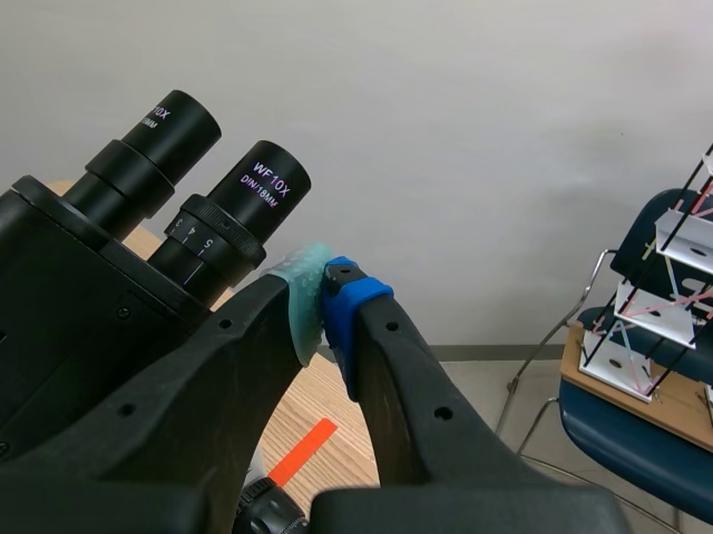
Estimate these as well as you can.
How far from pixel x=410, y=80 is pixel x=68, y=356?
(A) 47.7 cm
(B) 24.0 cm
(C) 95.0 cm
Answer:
(C)
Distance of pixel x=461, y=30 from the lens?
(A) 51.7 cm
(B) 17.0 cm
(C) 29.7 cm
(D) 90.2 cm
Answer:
(D)
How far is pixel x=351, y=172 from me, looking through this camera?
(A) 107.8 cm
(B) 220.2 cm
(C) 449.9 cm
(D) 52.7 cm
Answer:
(A)
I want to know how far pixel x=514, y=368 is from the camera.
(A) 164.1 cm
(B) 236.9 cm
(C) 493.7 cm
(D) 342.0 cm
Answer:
(A)
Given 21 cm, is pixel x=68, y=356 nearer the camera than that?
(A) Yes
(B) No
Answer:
(A)
